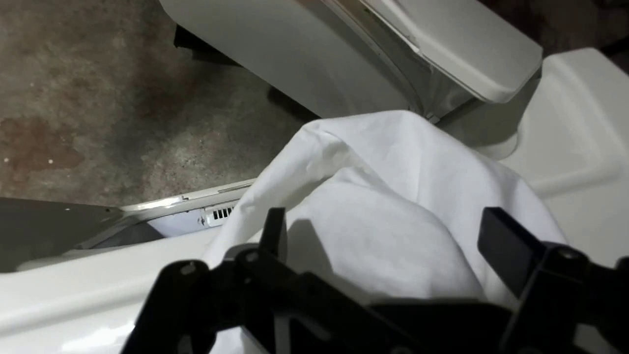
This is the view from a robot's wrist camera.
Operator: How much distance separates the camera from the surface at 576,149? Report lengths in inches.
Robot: 11.8 in
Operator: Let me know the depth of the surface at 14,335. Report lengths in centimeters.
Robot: 20.6 cm
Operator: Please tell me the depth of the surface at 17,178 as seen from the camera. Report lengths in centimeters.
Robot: 105.2 cm
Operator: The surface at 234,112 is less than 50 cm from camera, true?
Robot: no
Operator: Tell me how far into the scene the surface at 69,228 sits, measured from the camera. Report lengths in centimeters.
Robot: 42.3 cm
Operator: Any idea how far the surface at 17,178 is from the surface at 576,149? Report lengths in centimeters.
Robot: 132.2 cm
